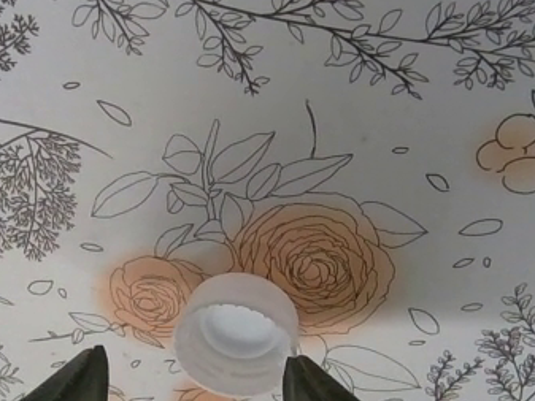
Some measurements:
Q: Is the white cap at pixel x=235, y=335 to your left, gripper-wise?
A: no
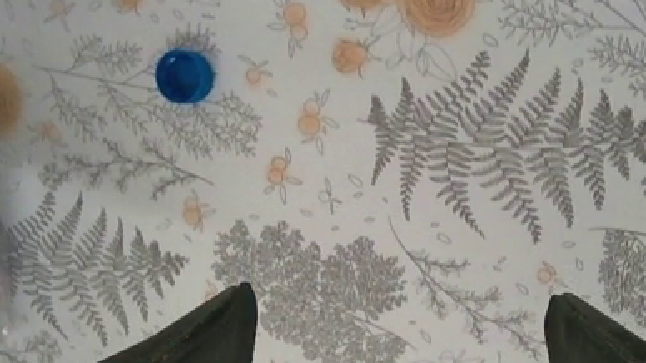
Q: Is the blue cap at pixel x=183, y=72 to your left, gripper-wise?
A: yes
